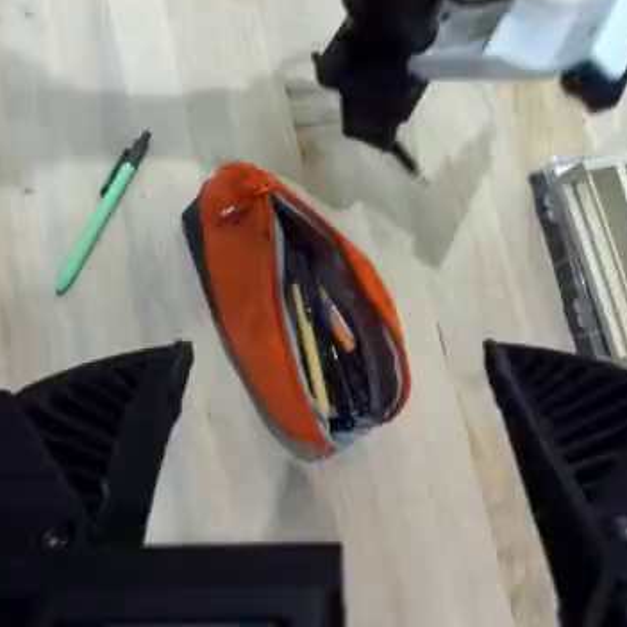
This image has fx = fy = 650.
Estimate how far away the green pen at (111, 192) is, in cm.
52.7
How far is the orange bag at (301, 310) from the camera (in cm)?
48.2
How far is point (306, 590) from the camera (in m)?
0.09
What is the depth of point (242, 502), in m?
0.49
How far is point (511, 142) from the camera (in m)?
0.65
